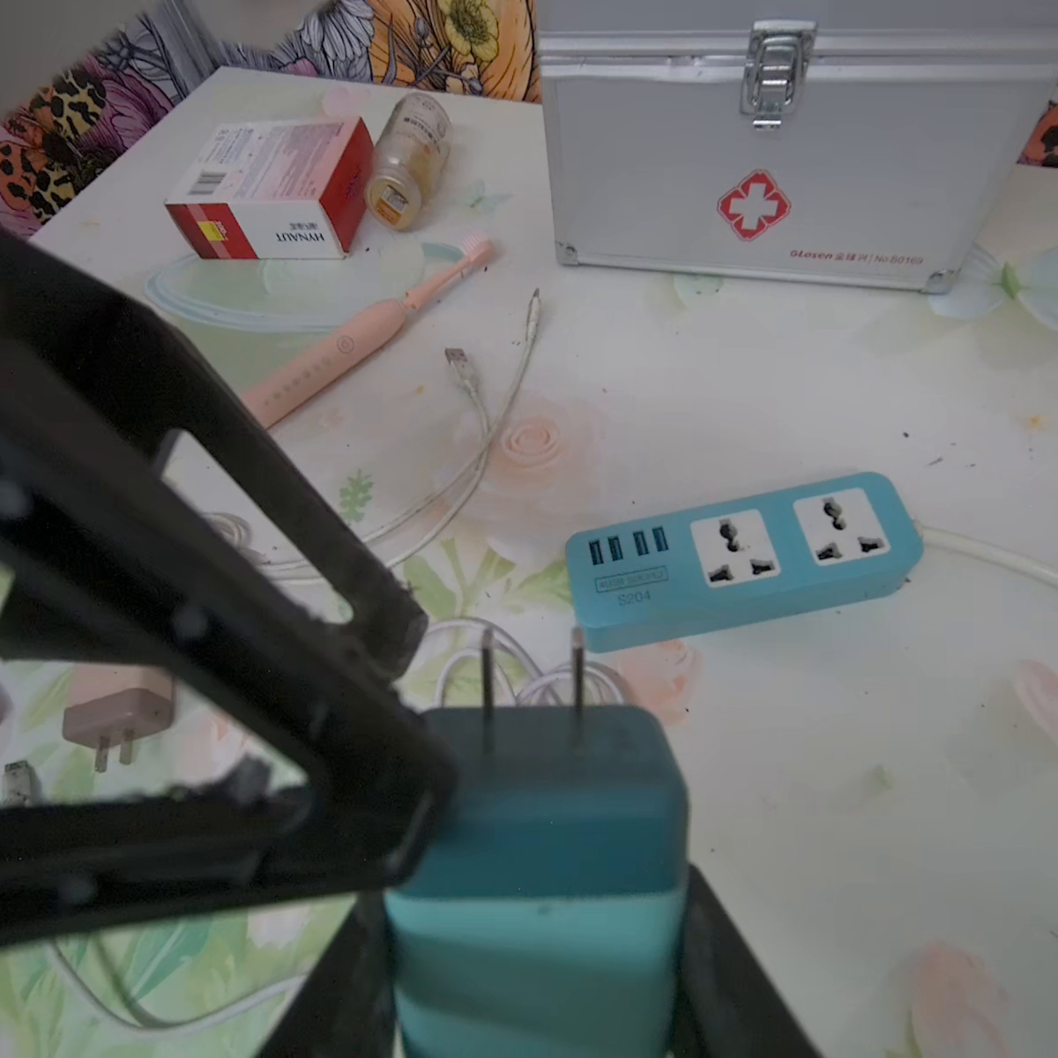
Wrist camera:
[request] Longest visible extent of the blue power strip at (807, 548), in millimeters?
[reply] about 156mm
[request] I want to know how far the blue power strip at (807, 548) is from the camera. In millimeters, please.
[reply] about 268mm
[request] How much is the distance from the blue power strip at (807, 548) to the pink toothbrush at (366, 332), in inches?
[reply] about 11.8in
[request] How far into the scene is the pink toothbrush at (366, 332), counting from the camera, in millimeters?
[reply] about 395mm
